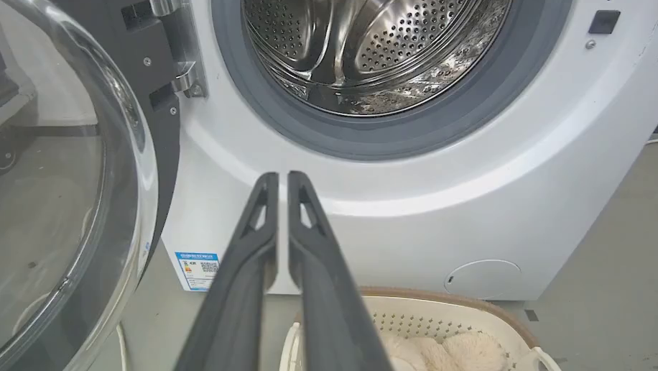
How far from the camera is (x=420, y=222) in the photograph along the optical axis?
19.31 inches

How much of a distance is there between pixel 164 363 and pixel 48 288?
0.350 m

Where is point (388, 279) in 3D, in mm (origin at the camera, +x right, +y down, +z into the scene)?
(93, 150, 581)

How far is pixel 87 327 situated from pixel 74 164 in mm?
119

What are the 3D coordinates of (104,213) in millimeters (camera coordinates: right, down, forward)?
(-189, 25, 278)

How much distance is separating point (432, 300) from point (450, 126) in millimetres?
236

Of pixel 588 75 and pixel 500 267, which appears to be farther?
pixel 500 267

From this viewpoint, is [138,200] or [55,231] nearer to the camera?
[138,200]

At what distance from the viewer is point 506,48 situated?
388 millimetres

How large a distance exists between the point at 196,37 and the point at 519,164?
39.6 cm

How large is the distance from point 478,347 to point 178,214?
44.0cm

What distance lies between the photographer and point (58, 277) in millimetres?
273

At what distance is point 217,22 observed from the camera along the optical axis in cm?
32.9

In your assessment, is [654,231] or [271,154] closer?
[271,154]

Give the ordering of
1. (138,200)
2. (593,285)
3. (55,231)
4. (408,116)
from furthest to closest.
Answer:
(593,285)
(408,116)
(55,231)
(138,200)

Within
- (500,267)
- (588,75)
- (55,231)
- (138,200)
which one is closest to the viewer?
(138,200)

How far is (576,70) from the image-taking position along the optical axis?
37.1cm

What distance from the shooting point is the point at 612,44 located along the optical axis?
0.352 metres

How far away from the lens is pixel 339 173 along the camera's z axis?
459mm

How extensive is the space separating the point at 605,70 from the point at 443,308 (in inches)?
13.18

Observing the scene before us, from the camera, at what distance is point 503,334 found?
1.571 ft

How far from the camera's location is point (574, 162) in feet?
1.395

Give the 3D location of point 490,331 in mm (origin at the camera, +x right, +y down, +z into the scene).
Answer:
(210, 192, 492)
